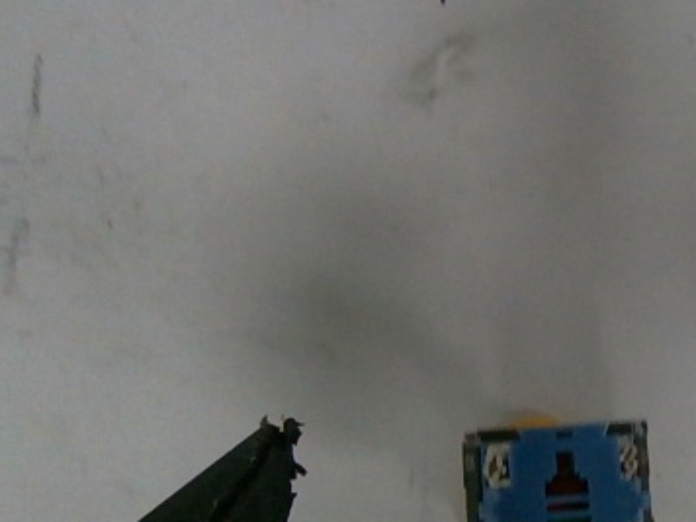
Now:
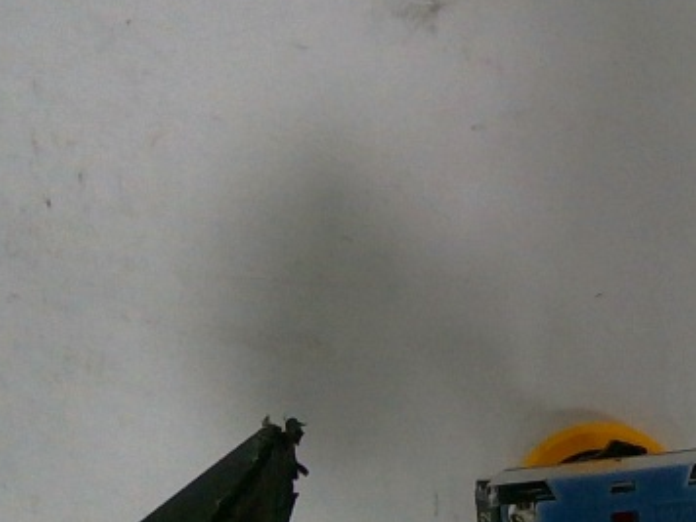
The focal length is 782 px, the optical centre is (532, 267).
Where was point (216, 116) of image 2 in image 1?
[252, 165]
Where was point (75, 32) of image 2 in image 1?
[140, 89]
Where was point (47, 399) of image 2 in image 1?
[100, 381]
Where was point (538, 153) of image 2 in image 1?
[506, 212]
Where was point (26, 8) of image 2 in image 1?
[100, 67]
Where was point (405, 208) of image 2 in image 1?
[400, 247]
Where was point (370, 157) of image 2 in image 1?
[375, 206]
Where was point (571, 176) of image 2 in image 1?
[530, 232]
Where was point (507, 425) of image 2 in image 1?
[471, 419]
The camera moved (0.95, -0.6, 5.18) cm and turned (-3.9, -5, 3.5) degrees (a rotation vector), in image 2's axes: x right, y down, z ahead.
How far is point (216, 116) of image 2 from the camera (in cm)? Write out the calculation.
Same point in image 1: (252, 165)
Lens distortion: small
With the camera's turn undone = (252, 165) rotated by (3.9, 5, -3.5) degrees = (317, 129)
Shift in x = 317 - 216 = 101 px
Pixels from centre = 317 - 532 = -215 px
Depth = (focal length * move right - pixels from centre * move ahead) / shift = (782 * 0.95 - (-215) * 5.18) / 101 = (742.9 - (-1113.7)) / 101 = 1856.6 / 101 = 18.4 cm
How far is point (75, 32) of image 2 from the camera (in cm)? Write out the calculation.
Same point in image 1: (140, 89)
Lens distortion: small
With the camera's turn undone = (140, 89) rotated by (3.9, 5, -3.5) degrees = (205, 62)
Shift in x = 205 - 75 = 130 px
Pixels from centre = 205 - 532 = -327 px
Depth = (focal length * move right - pixels from centre * move ahead) / shift = (782 * 0.95 - (-327) * 5.18) / 130 = (742.9 - (-1693.86)) / 130 = 2436.76 / 130 = 18.7 cm
